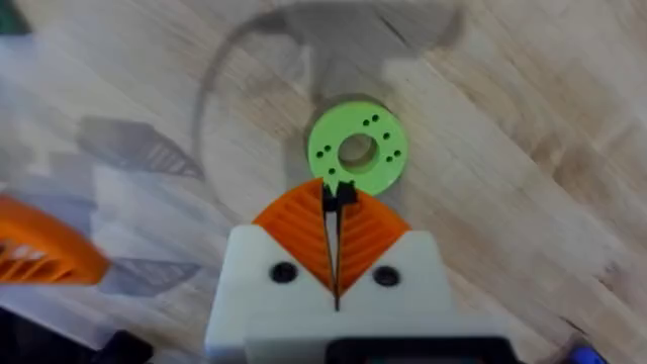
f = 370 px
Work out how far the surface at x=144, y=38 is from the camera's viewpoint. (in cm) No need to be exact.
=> 29 cm
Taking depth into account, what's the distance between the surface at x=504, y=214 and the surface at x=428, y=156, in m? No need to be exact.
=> 0.11 m
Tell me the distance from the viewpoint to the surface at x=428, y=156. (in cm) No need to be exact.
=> 35 cm
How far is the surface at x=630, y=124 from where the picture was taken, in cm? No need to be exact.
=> 36 cm
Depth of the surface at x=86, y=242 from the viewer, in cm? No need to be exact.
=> 19 cm
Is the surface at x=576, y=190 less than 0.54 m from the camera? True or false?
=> true
